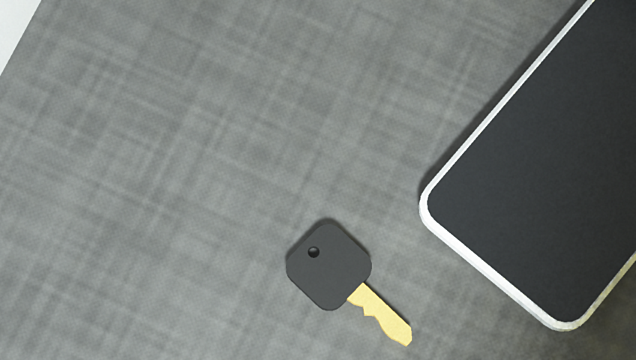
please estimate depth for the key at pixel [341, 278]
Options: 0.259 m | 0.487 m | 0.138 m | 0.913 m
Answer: 0.487 m
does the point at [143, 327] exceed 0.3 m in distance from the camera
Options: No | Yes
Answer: Yes
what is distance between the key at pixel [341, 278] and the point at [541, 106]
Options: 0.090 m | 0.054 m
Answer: 0.090 m
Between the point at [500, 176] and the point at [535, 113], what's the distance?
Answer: 0.025 m
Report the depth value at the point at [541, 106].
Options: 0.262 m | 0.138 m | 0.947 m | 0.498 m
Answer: 0.498 m
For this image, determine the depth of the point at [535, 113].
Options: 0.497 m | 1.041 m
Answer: 0.497 m
